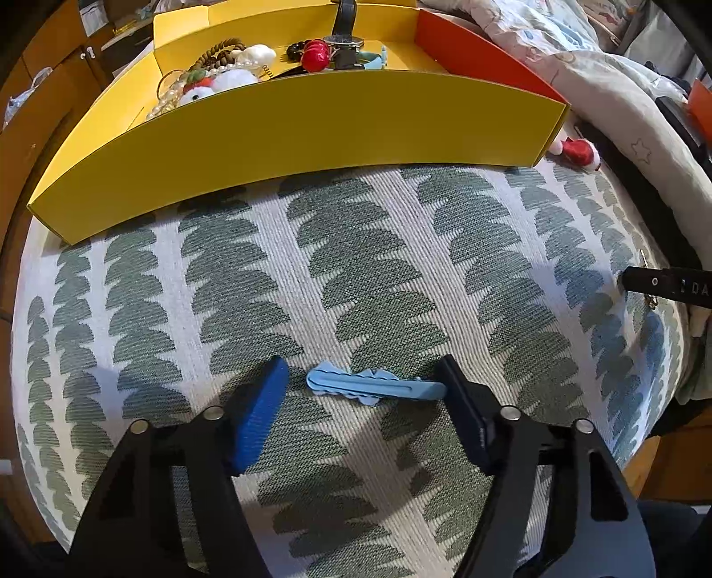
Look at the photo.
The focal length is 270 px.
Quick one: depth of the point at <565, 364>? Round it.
12 cm.

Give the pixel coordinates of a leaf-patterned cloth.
<356, 266>

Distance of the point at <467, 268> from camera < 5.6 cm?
No.

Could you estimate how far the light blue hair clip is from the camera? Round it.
11 cm.

